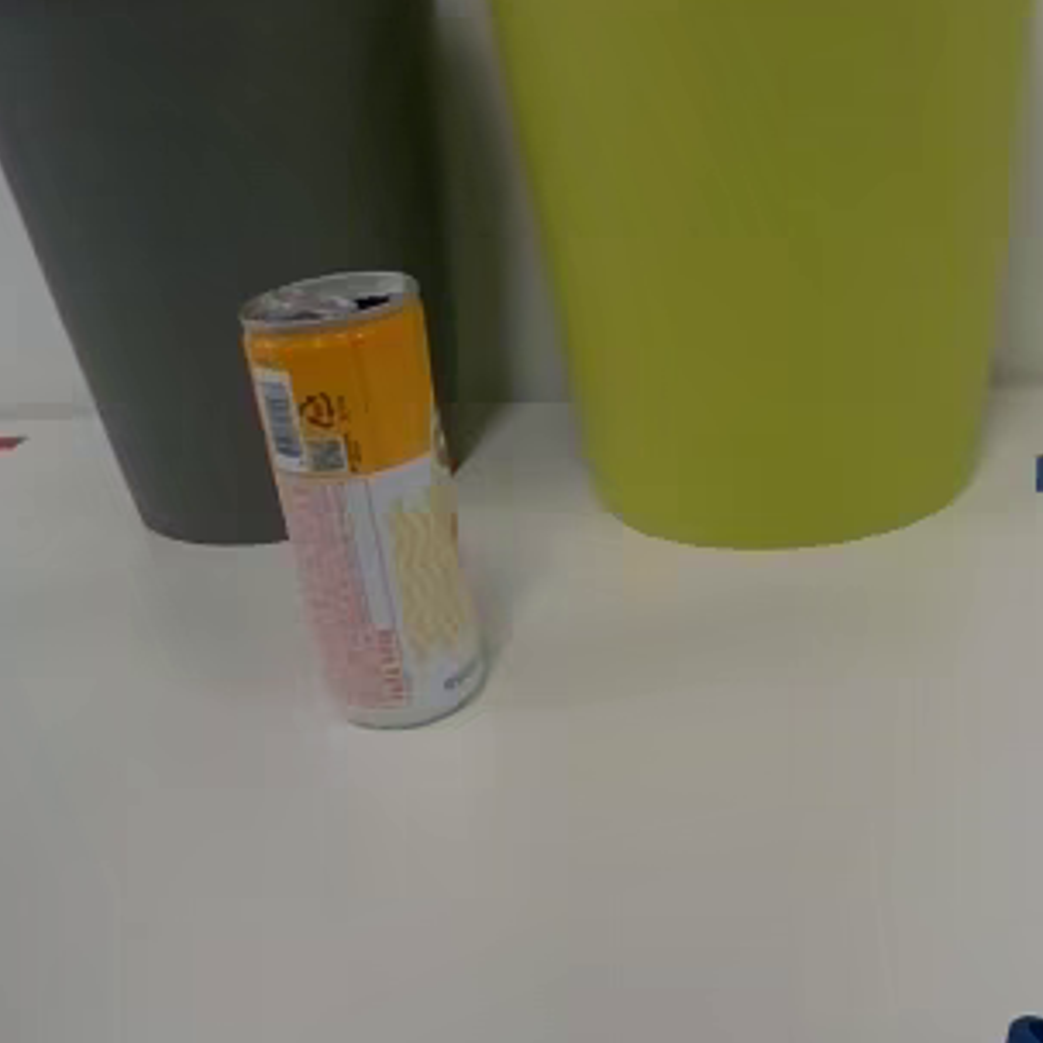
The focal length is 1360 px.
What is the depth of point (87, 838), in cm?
40.3
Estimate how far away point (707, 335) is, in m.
0.469
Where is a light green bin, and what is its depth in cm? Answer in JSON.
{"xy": [779, 173], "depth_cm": 43.0}
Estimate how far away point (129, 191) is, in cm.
49.3
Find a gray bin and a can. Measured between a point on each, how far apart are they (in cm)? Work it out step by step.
Gray bin: at (225, 225), depth: about 50.0 cm
Can: at (370, 500), depth: about 39.2 cm
Difference across the image: about 13.4 cm
Depth difference = 50.0 - 39.2 = 10.8 cm
Straight-line distance = sqrt(difference across the image^2 + depth difference^2) = sqrt(13.4^2 + 10.8^2) = 17.2 cm
